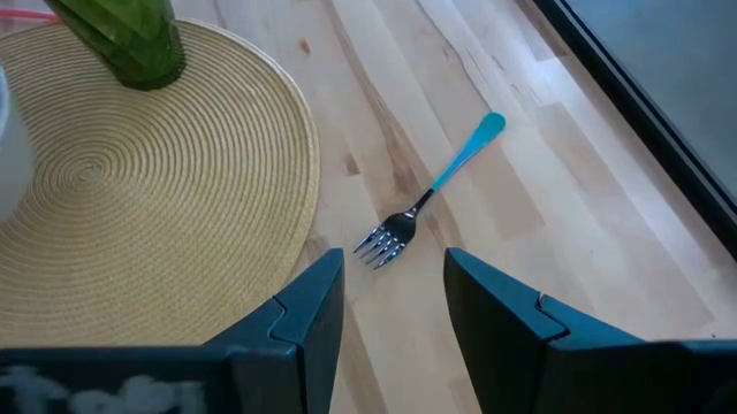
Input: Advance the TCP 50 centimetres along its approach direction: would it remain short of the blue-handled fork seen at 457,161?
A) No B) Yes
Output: A) No
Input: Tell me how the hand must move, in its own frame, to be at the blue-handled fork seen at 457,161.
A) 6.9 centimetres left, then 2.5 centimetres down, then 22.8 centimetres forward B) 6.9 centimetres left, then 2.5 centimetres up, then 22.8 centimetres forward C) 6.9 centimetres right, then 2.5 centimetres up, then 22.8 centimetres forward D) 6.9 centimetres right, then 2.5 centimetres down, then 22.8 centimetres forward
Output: D) 6.9 centimetres right, then 2.5 centimetres down, then 22.8 centimetres forward
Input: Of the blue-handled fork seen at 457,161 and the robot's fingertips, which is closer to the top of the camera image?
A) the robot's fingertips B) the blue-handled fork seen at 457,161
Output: B) the blue-handled fork seen at 457,161
